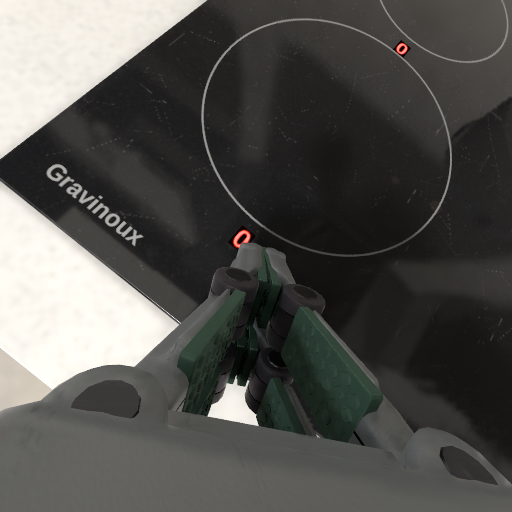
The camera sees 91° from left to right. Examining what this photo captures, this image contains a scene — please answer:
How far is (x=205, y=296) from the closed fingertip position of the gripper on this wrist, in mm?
44

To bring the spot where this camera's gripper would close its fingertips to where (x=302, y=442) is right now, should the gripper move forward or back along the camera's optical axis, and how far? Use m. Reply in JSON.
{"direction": "back", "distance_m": 0.087}

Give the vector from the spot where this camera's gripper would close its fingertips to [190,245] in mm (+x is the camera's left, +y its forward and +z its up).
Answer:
(40, 37, 30)

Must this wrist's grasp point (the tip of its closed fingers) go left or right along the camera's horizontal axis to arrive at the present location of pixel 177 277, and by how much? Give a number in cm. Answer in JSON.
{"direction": "left", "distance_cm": 4.7}

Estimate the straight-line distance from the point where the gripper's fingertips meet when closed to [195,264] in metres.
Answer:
0.053

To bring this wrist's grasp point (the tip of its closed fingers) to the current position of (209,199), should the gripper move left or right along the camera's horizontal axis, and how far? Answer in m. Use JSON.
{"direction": "left", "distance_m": 0.029}

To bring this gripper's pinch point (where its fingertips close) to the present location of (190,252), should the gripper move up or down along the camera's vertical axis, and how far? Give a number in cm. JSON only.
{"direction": "up", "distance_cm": 2.5}

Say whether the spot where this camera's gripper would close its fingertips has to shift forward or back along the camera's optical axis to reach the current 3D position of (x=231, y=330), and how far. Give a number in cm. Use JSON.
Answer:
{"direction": "back", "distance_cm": 5.6}

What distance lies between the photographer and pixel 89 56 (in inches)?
7.23

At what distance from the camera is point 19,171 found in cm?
15.5

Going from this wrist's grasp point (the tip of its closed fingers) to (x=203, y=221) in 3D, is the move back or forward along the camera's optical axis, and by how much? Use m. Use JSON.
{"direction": "forward", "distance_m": 0.041}

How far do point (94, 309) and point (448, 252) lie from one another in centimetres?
25.5

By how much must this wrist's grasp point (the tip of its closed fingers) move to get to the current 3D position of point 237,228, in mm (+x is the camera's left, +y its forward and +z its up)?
(10, 44, 42)

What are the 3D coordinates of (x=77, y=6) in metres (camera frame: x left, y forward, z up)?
(0.135, 0.190, 0.189)

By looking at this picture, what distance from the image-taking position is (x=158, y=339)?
156mm

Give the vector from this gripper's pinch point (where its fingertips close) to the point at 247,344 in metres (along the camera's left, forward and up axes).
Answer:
(0.001, -0.021, -0.015)

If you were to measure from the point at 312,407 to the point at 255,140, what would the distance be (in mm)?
175

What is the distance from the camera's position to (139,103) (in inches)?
6.96

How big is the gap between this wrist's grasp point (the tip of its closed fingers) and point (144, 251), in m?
0.079

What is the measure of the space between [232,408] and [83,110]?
0.219 m
